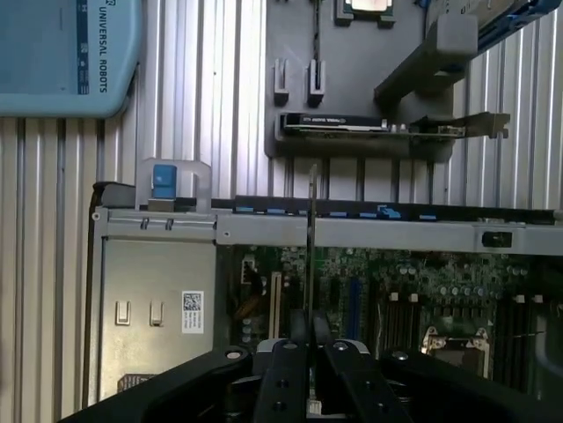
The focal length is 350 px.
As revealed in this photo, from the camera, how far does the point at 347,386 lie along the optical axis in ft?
0.272

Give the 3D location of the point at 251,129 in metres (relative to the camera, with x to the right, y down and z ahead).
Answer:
(-0.032, -0.092, 0.374)

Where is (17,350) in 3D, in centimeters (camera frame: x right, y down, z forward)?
(-27.7, 14.1, 36.0)

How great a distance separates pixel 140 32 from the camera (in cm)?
33.1

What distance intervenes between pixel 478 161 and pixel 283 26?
26.3cm

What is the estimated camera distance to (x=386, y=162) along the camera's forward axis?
1.264 ft

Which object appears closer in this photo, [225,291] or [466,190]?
[225,291]

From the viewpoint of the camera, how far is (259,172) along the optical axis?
37.5cm

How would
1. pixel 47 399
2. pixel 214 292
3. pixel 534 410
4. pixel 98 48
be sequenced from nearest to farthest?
pixel 534 410, pixel 214 292, pixel 98 48, pixel 47 399

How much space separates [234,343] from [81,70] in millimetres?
304

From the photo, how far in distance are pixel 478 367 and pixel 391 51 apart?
1.165 feet

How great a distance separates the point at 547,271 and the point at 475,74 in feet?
0.752

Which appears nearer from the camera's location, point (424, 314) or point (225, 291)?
point (225, 291)

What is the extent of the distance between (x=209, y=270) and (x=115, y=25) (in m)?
0.267

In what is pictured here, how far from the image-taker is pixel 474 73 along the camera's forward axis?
0.390 m

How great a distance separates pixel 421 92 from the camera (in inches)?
14.87

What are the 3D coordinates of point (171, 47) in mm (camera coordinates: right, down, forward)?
(-116, -179, 366)

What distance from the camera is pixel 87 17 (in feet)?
1.062

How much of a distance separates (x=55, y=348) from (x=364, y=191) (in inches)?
14.61

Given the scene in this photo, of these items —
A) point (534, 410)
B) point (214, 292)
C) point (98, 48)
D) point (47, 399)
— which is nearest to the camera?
point (534, 410)

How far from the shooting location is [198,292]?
20.6cm

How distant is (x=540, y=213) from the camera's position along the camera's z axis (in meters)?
0.353

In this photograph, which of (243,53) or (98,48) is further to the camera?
(243,53)
